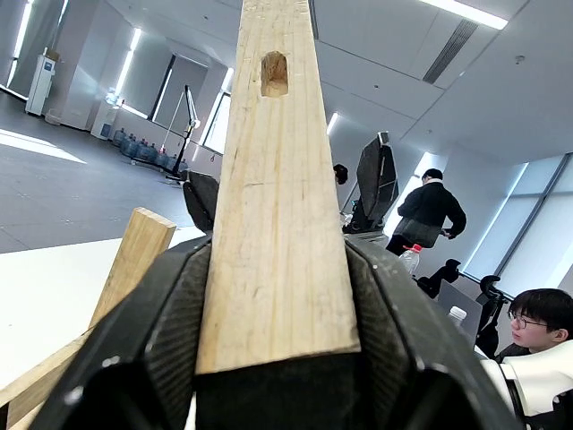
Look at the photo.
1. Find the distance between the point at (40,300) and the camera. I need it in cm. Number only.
40.7
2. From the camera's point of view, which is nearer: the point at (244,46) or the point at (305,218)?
point at (305,218)
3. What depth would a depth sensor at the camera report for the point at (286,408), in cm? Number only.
6.4
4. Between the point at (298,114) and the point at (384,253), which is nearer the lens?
point at (384,253)
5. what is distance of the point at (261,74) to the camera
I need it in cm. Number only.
12.2
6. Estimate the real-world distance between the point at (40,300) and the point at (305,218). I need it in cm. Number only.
50.7
